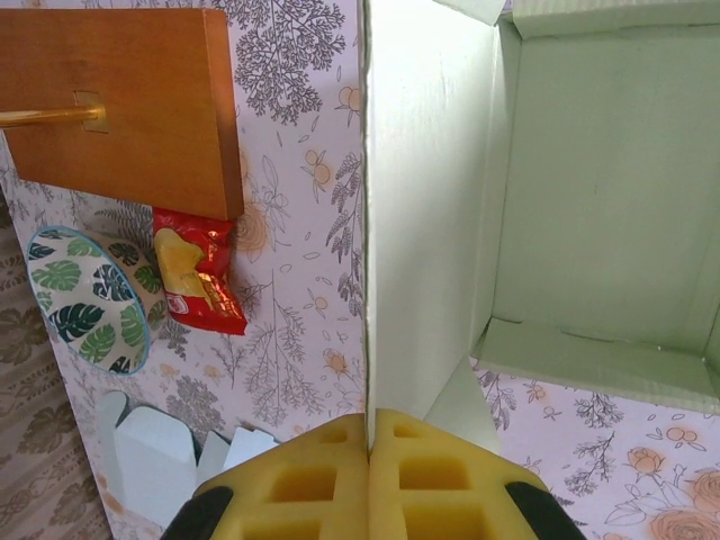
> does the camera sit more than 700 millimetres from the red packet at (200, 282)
No.
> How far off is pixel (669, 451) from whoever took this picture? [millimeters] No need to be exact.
Around 244 millimetres.
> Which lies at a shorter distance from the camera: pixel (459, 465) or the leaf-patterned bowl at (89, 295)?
Pixel (459, 465).
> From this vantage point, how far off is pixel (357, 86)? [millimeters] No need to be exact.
Around 231 millimetres.
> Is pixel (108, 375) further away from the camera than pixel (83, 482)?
No.
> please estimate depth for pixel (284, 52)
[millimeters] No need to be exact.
Around 240 millimetres.
